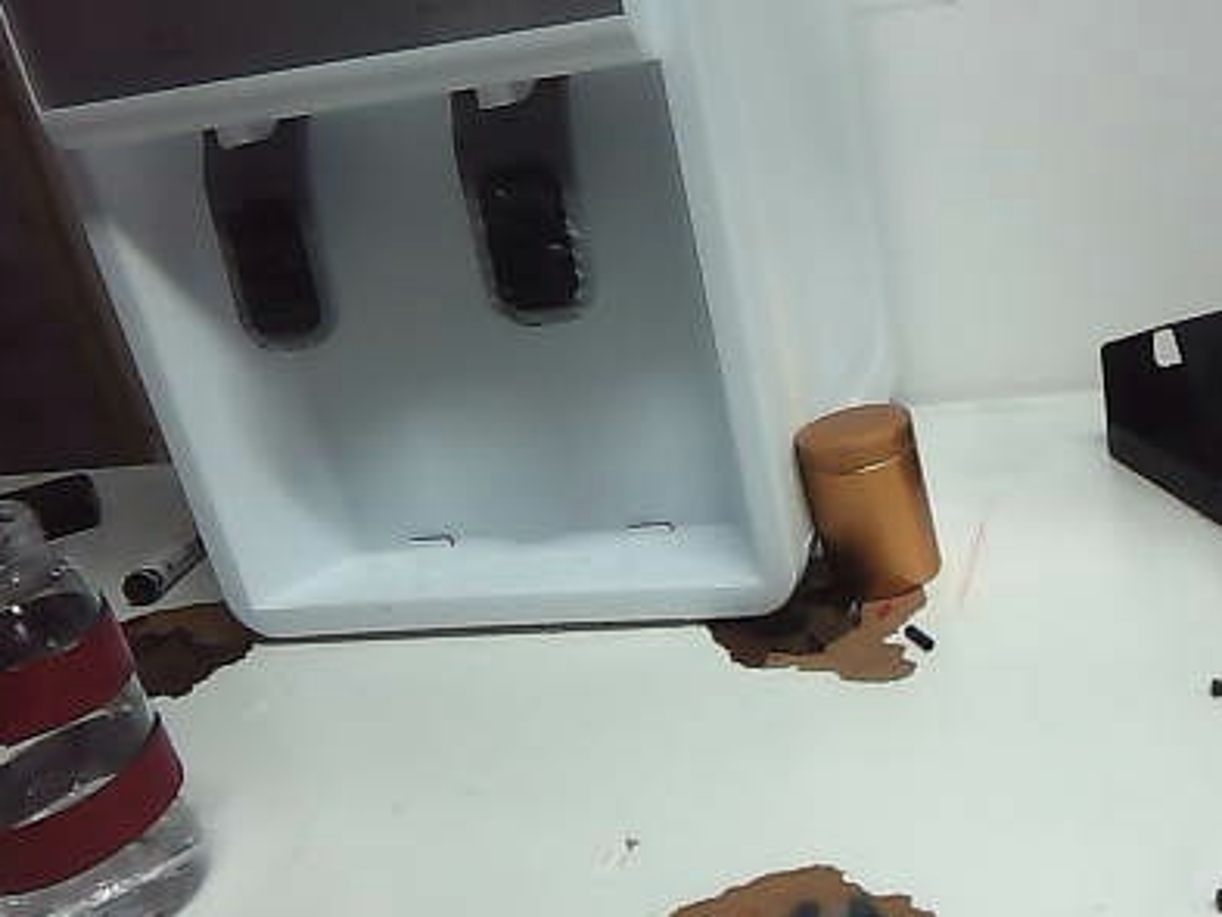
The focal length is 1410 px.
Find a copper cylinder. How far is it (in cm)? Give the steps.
Pixel: (862, 502)
Opposite edges: (846, 407), (889, 599)
Size in the image = √((889 - 846)² + (599 - 407)²) = 197 px
Physical size ≈ 7.8 cm
Depth = focal length × physical size / size in the image = 1410 × 7.8 / 197 = 55.8 cm
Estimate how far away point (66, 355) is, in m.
2.119
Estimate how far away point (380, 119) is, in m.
0.511
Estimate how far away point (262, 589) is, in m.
0.611
